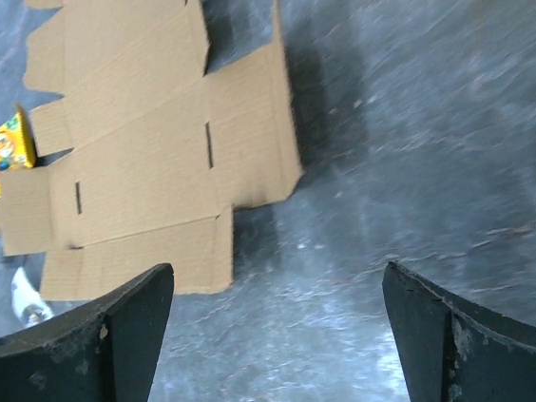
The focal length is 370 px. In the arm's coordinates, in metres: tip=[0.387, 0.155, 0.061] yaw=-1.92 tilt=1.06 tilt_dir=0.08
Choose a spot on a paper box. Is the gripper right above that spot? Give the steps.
Paper box: at (177, 144)
Spot straight below the gripper: (333, 267)
Gap right in the image ≈ -0.119 m
Gap up in the image ≈ 0.080 m
Image right, in the arm's axes = (cos(yaw), sin(yaw)) = (cos(-1.92), sin(-1.92)) = (-0.342, -0.940)
Image up, in the arm's axes = (-sin(yaw), cos(yaw)) = (0.940, -0.342)
Move = gap right · image right + gap up · image up = -0.119 · (-0.342, -0.940) + 0.080 · (0.940, -0.342) = (0.116, 0.084) m
Goal = tip + move = (0.387, 0.155) + (0.116, 0.084) = (0.503, 0.239) m
Length of the move = √(0.116² + 0.084²) = 0.143 m
Lined up (within 0.02 m)? 0.143 ≥ 0.02, so no
